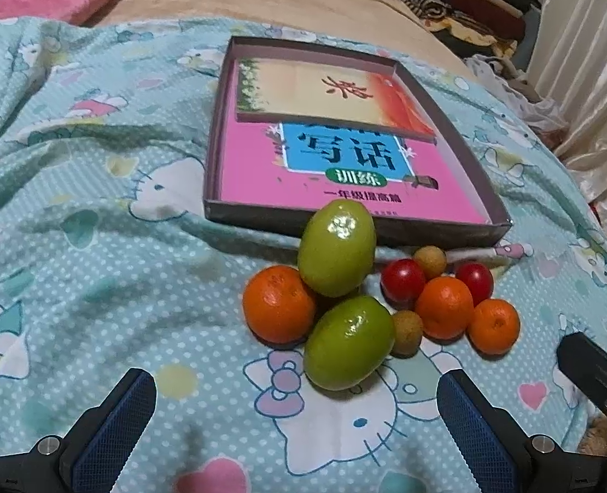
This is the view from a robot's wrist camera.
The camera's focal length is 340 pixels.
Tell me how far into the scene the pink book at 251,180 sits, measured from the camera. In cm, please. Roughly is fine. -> Depth: 24 cm.
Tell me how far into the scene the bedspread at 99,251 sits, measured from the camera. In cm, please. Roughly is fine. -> That's 17 cm.
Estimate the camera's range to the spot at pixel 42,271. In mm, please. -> 161 mm from the camera.
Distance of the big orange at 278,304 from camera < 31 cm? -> Yes.
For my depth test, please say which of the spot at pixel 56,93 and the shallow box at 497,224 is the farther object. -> That would be the spot at pixel 56,93.
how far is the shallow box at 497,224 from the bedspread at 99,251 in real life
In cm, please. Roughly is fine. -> roughly 27 cm
